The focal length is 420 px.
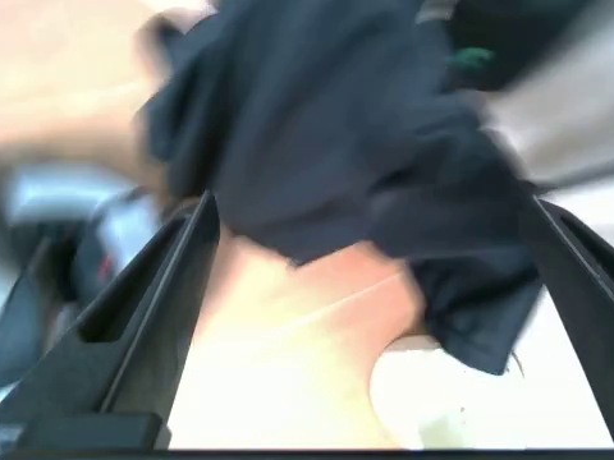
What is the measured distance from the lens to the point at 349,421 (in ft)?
4.256

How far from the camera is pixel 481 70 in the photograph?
813 millimetres

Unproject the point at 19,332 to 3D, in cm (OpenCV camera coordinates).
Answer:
(-55.0, 19.8, 83.3)

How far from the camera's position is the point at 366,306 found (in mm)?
1355

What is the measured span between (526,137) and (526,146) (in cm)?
1.9

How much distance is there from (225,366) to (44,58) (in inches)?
38.44

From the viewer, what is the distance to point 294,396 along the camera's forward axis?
4.139 feet

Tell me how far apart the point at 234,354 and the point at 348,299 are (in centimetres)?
38.9

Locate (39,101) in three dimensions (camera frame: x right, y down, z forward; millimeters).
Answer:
(-702, -339, 1136)

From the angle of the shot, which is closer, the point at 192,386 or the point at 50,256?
the point at 50,256

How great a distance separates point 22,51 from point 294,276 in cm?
95.4

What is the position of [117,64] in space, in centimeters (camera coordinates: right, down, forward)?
(-53.0, -46.6, 119.8)

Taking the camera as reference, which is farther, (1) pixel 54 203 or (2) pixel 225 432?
(2) pixel 225 432

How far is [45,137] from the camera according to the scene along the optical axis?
1.132 m

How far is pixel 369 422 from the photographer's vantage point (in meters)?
1.313

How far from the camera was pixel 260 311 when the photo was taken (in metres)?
1.259

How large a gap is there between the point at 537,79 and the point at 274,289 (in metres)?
0.887

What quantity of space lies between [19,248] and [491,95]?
105.4 cm

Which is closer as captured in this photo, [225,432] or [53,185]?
[53,185]

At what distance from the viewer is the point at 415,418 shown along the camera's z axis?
1.046 meters

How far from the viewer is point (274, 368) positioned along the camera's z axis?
4.117 ft
